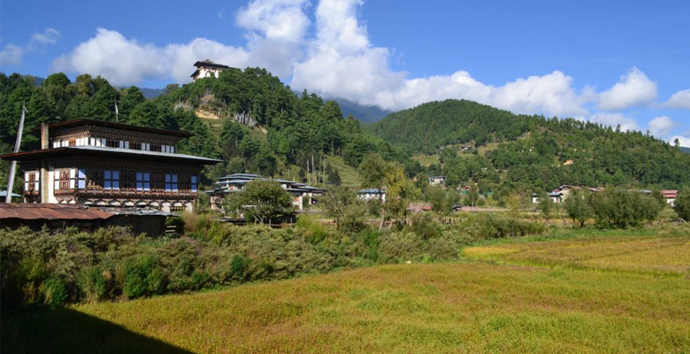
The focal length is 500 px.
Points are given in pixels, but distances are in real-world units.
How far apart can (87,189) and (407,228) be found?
1156 inches

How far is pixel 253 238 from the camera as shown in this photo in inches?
1406

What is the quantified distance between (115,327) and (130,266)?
6664mm

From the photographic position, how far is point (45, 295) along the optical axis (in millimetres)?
20734

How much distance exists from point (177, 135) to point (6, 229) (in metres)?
23.6

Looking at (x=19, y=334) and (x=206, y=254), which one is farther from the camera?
(x=206, y=254)

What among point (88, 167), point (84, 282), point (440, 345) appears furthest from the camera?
point (88, 167)

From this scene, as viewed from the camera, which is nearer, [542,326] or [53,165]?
[542,326]

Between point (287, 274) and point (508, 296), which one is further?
point (287, 274)

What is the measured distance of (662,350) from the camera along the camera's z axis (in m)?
15.4

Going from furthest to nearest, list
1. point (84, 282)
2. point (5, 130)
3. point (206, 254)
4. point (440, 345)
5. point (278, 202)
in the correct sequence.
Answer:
point (5, 130) > point (278, 202) > point (206, 254) > point (84, 282) > point (440, 345)

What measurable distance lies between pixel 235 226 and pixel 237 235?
15.4 feet

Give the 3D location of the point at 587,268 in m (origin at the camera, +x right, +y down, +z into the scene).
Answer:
(16.25, 6.13, 33.69)

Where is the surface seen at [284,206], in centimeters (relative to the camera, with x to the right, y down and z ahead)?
(-577, 282, 4791)

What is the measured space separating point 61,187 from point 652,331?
4067 centimetres

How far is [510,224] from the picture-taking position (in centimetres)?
5919

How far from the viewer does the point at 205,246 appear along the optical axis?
3275 cm

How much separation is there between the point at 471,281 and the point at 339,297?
26.5 feet

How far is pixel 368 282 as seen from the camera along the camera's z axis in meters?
27.0

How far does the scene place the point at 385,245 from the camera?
136 feet

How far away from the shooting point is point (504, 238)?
57000 mm

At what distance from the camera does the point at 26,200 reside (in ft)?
142

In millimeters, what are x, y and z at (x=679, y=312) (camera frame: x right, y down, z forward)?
(13321, 5403, 20031)
